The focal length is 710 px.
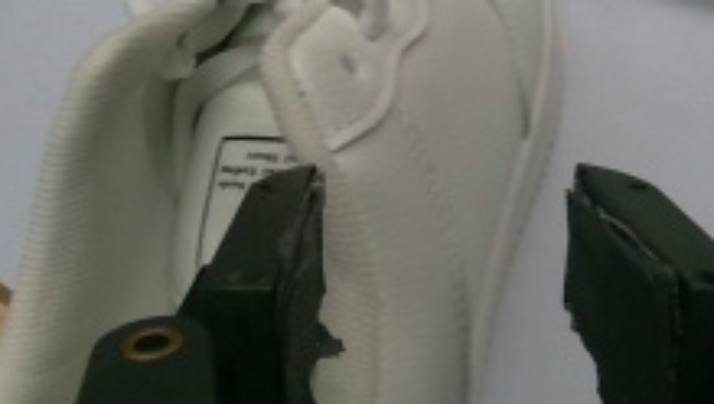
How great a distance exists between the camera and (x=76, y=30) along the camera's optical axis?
30.2cm

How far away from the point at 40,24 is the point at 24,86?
0.034m

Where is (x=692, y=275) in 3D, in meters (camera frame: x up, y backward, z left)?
(-0.008, -0.072, -0.035)

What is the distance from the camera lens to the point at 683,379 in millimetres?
72

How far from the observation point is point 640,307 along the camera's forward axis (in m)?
0.079

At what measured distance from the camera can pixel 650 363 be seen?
0.077 meters

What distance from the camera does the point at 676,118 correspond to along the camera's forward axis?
21.9 centimetres

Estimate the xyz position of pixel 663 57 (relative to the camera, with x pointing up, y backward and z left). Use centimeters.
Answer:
(4.9, -23.1, -10.3)

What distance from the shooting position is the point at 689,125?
21.7cm

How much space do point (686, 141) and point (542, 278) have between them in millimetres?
64

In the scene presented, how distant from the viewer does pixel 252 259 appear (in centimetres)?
7.9

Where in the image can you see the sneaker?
[350, 118]

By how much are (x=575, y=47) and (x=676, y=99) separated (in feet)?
0.127

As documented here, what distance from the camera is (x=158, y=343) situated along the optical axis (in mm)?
73

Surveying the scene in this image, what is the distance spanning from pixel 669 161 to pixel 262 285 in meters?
0.176
